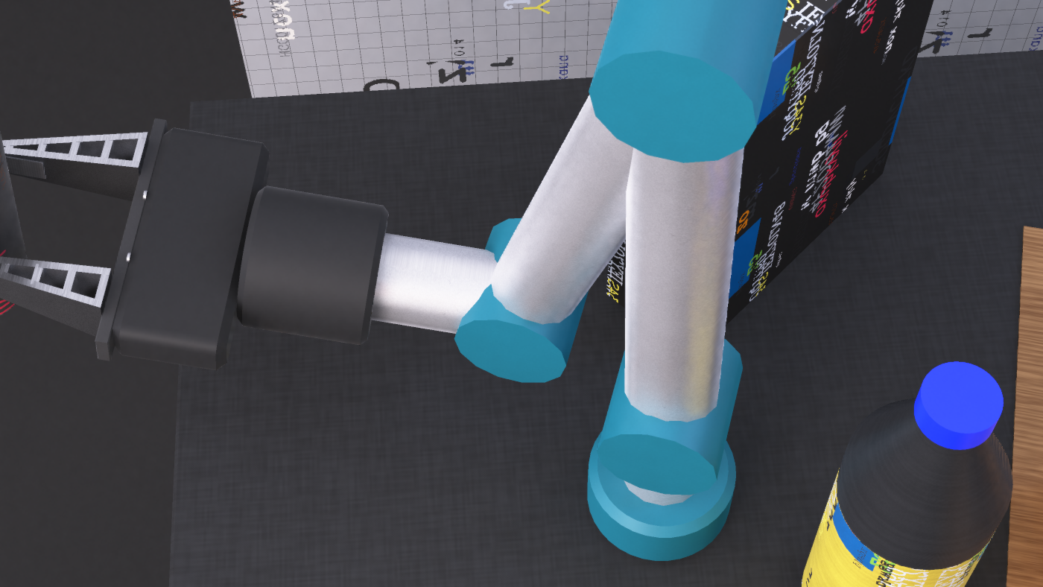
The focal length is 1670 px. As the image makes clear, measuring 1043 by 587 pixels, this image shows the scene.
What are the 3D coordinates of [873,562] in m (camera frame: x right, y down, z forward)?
(0.142, 0.109, 0.674)

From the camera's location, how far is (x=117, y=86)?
2.04 m

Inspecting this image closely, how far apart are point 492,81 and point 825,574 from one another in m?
0.69

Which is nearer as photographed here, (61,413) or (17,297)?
(17,297)

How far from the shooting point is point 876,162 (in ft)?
2.94

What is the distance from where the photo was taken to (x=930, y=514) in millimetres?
639

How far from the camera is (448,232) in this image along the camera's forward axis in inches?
35.46

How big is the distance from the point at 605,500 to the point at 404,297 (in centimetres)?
13.4

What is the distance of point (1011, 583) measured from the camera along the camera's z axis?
2.590 feet

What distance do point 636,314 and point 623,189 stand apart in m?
0.07

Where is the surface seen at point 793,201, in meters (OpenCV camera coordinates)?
(0.135, -0.046, 0.826)

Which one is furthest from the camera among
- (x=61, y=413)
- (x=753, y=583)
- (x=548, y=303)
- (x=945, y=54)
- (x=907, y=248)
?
(x=61, y=413)

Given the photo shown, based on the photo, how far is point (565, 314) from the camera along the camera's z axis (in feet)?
2.44

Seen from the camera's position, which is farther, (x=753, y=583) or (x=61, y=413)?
(x=61, y=413)

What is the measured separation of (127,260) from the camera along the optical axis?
74.8 centimetres

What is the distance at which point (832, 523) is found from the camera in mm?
695

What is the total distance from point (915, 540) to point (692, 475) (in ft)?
0.36

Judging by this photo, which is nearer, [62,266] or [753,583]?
[62,266]

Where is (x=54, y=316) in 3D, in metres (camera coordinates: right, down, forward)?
(-0.210, 0.011, 0.751)

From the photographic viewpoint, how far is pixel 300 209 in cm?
75.0

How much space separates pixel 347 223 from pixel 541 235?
11.8 centimetres

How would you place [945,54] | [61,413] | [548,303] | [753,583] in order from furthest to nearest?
[61,413]
[945,54]
[753,583]
[548,303]

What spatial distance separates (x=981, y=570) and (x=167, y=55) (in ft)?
4.92
